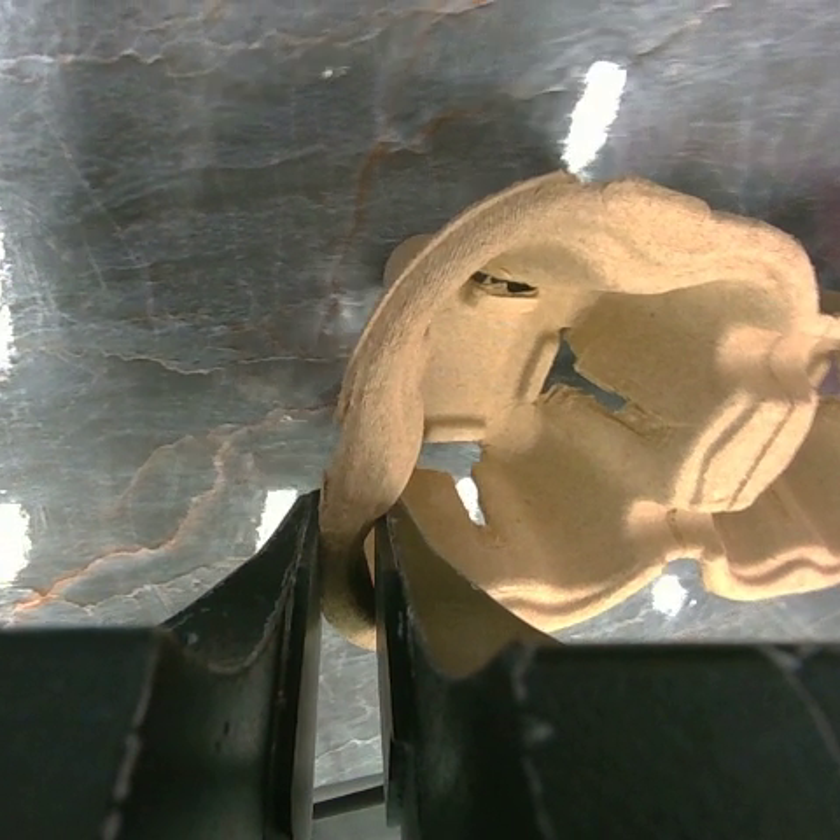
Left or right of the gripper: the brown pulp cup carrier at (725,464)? Right.
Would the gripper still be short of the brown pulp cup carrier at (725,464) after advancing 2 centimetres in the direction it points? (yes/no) No.
